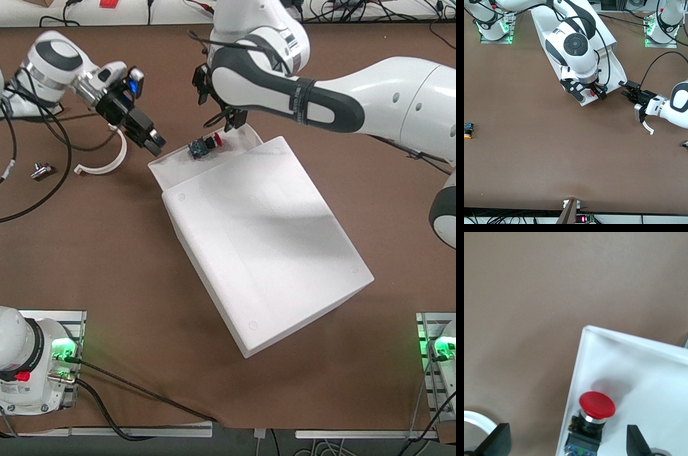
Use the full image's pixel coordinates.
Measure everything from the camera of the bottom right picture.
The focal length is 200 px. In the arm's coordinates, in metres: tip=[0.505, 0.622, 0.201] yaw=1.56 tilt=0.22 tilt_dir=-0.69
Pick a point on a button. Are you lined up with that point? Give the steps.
Button: at (589, 426)
Going straight down, the gripper lands at: (578, 402)
Offset right in the picture ≈ 0.011 m
Offset up in the picture ≈ -0.029 m
Picture right, in the arm's axes = (cos(yaw), sin(yaw)) = (cos(1.56), sin(1.56)) = (0.011, 1.000)
Picture up, in the arm's axes = (-sin(yaw), cos(yaw)) = (-1.000, 0.011)
Move = offset right * picture right + offset up * picture up = 0.011 * (0.011, 1.000) + (-0.029) * (-1.000, 0.011) = (0.029, 0.011) m
Goal = tip + move = (0.505, 0.622) + (0.029, 0.011) = (0.534, 0.633) m
Distance to move = sqrt(0.029^2 + 0.011^2) = 0.031 m
Lined up (within 0.02 m)? 0.031 >= 0.02, so no
